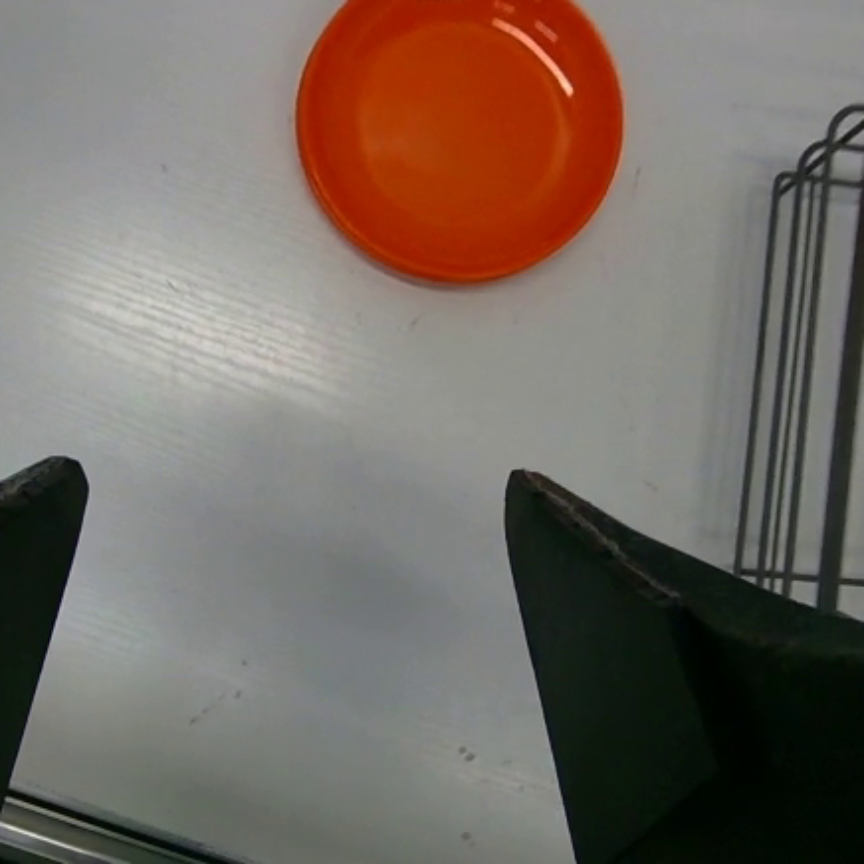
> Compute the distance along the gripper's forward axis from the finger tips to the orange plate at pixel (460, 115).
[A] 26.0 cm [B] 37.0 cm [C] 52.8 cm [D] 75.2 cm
[A] 26.0 cm
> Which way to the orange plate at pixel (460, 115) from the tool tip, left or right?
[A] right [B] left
[A] right
